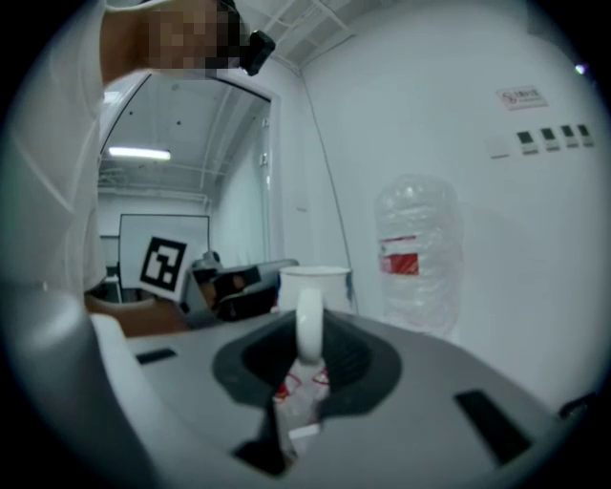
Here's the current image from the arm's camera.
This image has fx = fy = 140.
Where along the depth axis is the cup at (314, 285), counting from the camera in mm? Number only.
108

Distance from camera: which is greater, point (203, 177) or point (242, 129)?
point (203, 177)

What's the camera depth reading for point (335, 159) in mm? Number only.
760

